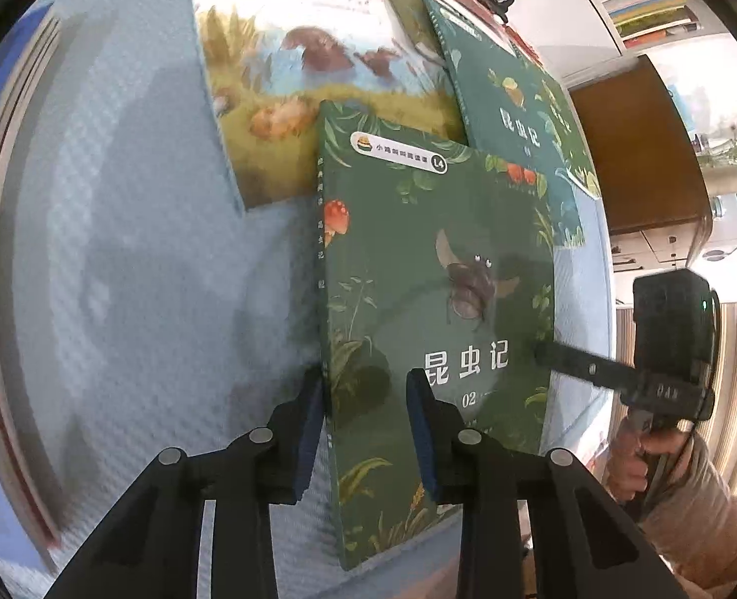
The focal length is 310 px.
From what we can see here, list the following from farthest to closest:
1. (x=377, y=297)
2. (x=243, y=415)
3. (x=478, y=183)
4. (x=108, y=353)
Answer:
(x=478, y=183) → (x=377, y=297) → (x=243, y=415) → (x=108, y=353)

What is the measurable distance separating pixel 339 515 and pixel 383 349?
0.080 metres

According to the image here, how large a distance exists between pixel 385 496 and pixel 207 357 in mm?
104

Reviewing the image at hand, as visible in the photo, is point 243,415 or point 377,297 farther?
point 377,297

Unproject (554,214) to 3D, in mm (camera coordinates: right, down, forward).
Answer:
(159, -73, 224)

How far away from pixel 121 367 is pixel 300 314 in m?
0.070

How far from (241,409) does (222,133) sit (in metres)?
0.105

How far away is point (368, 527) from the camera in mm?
122

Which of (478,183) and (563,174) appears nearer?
(478,183)

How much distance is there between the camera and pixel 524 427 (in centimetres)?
18.4

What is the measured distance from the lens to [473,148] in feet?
0.527

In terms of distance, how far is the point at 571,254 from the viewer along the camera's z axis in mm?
271

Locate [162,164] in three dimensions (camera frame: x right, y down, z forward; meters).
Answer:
(-0.075, -0.049, 0.086)

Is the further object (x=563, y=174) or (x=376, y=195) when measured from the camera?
(x=563, y=174)

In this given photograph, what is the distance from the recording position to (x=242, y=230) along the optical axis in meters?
0.104

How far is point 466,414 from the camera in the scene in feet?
0.508

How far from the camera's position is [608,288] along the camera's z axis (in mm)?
358

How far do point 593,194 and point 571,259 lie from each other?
165 millimetres

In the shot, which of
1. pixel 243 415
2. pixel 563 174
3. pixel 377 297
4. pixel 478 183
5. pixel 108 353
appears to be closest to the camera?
pixel 108 353

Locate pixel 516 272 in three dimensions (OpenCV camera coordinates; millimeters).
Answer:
(91, -17, 175)

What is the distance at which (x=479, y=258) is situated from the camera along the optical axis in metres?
0.158

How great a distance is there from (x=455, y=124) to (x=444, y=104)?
0.016 metres

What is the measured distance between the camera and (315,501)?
113 mm
